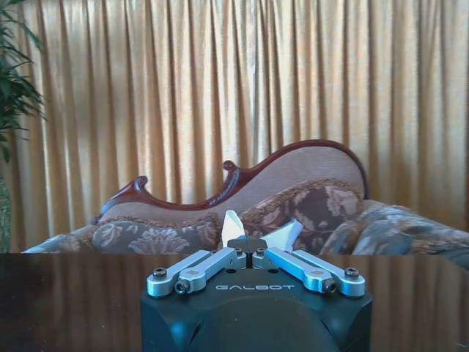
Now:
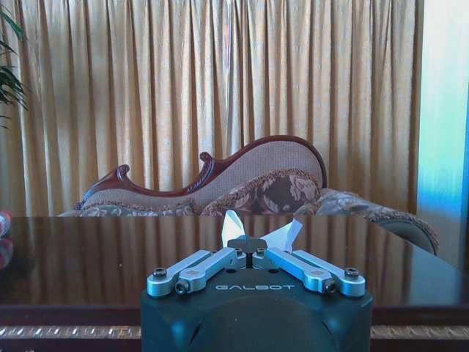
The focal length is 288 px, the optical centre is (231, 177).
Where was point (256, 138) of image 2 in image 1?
[285, 143]
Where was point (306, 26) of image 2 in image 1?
[339, 16]
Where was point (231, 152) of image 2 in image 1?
[258, 160]
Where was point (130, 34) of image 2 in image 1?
[149, 38]
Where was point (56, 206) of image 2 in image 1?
[77, 218]
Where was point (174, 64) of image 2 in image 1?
[195, 67]
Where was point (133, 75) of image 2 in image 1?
[153, 81]
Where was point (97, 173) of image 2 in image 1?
[118, 184]
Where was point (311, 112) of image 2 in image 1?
[346, 113]
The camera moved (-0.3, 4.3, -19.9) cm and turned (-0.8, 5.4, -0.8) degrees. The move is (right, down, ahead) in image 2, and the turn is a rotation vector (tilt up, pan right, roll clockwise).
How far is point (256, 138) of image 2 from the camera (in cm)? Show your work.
Match in image 1: (285, 143)
Lens distortion: small
Corrected for the turn = (285, 143) rotated by (0.8, -5.4, 0.8) degrees = (258, 140)
Shift in x = 258 - 256 = 2 px, too small to triangulate
Depth by eye ~ 247.8 cm
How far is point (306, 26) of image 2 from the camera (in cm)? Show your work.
Match in image 1: (339, 16)
Lens distortion: small
Corrected for the turn = (339, 16) rotated by (0.8, -5.4, 0.8) degrees = (312, 17)
Shift in y = 17 - 26 = -9 px, too small to triangulate
Depth by eye ~ 239.5 cm
